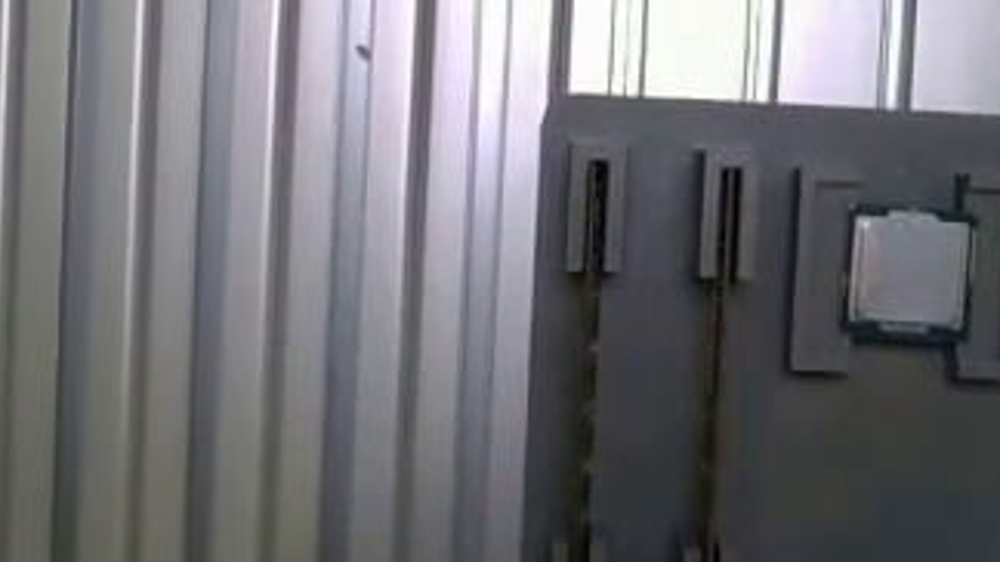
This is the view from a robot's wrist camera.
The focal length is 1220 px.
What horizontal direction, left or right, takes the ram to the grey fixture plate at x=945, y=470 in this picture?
Right
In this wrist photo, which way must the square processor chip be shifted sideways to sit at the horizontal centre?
Left
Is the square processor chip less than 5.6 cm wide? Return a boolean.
True
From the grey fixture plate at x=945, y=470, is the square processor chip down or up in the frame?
Up
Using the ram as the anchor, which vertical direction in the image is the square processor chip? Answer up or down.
Up
